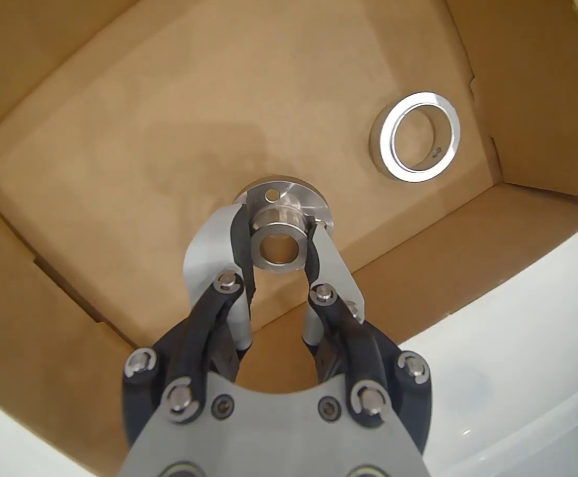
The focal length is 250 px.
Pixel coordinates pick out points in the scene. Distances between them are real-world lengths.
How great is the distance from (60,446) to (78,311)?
2.93 inches

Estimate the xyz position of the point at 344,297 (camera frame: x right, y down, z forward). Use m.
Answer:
(0.021, 0.022, 0.096)

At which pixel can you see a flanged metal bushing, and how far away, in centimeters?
(291, 201), 13.8 centimeters

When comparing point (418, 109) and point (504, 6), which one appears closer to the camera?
point (504, 6)

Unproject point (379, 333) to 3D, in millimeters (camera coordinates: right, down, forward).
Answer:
(31, 32, 88)

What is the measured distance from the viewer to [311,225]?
0.138m

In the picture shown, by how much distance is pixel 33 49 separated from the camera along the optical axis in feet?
0.330

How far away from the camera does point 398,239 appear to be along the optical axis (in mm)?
178

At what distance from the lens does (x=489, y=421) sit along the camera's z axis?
0.278 m

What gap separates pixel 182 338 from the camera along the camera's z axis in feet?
0.243

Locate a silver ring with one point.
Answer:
(416,136)

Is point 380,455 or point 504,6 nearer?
point 380,455

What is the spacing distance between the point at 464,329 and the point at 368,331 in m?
0.192

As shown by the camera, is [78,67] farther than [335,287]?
Yes

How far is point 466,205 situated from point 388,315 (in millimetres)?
99

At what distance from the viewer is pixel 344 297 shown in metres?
0.096

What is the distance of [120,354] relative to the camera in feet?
0.545

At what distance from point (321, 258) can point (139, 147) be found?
12.1 cm

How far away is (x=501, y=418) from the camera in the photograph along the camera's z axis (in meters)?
0.279
